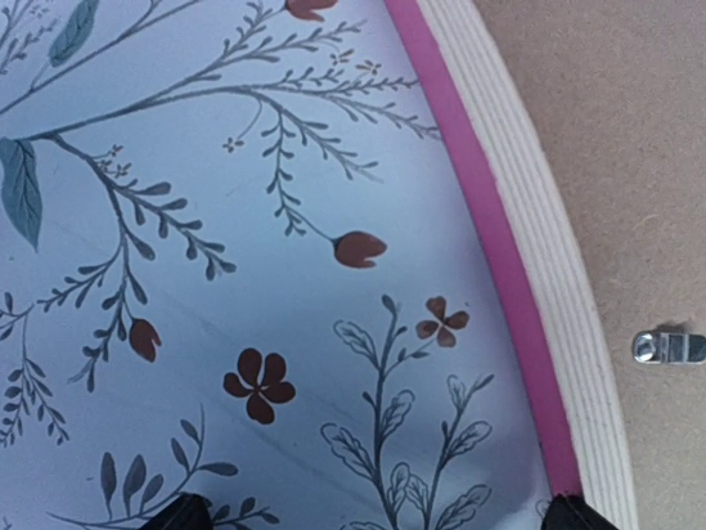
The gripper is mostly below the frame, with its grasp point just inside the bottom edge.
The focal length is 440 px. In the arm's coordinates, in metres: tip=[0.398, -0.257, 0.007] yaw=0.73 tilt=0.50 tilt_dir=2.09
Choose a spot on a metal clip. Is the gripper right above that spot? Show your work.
Metal clip: pixel (653, 347)
Where the gripper would land: (375, 512)
Offset right in the image: about 0.081 m
Offset up in the image: about 0.039 m
Image right, in the arm's axes = (cos(yaw), sin(yaw)) = (cos(0.73), sin(0.73)) = (0.745, 0.667)
Image up, in the arm's axes = (-sin(yaw), cos(yaw)) = (-0.667, 0.745)
Move = offset right * image right + offset up * image up = 0.081 * (0.745, 0.667) + 0.039 * (-0.667, 0.745) = (0.034, 0.083) m
Goal = tip + move = (0.398, -0.257) + (0.034, 0.083) = (0.432, -0.174) m
Length of the move = sqrt(0.034^2 + 0.083^2) = 0.090 m
Lined up (within 0.02 m)? 0.090 >= 0.02, so no
